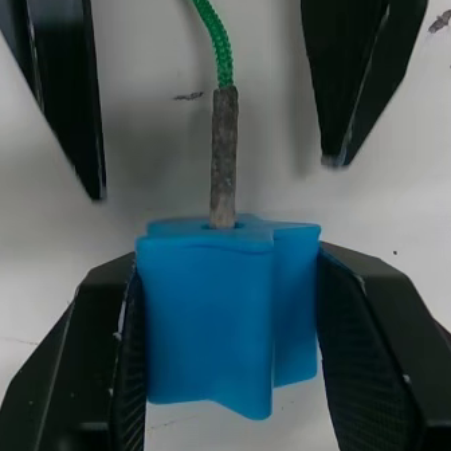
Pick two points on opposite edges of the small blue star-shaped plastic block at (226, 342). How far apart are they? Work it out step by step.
Real size ≈ 2.8 cm
Endpoints: (225, 405), (228, 229)
Apparent size = √((228 - 225)² + (405 - 229)²) = 176 px
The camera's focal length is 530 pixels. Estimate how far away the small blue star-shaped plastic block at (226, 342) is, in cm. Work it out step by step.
Distance from the camera = focal length × real size / apparent size = 530 × 2.8 / 176 = 8.4 cm
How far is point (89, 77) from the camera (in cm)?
7.7
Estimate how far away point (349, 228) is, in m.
0.115
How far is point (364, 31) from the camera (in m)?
0.084
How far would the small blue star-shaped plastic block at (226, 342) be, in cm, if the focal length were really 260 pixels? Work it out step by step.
Distance from the camera = focal length × real size / apparent size = 260 × 2.8 / 176 = 4.1 cm
